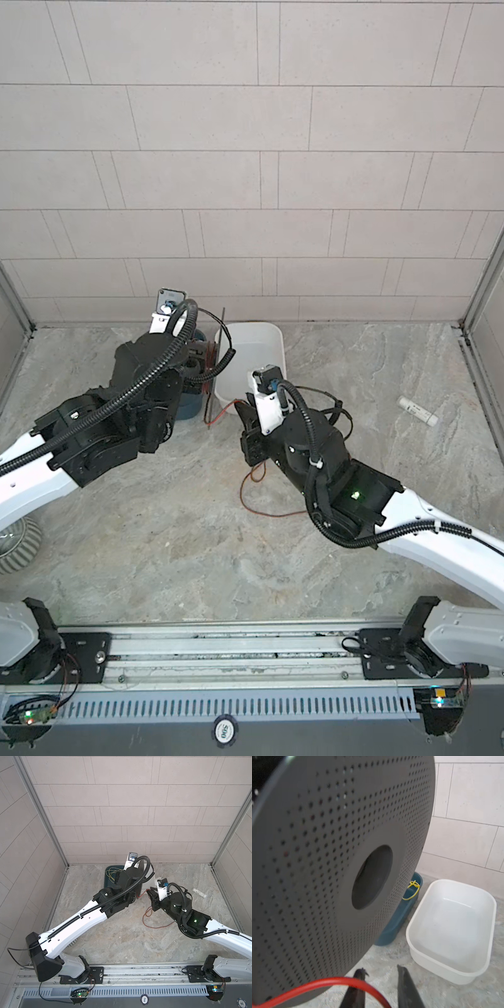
The reel at (329, 845) is located 7.0 cm from the end effector's fingertips.
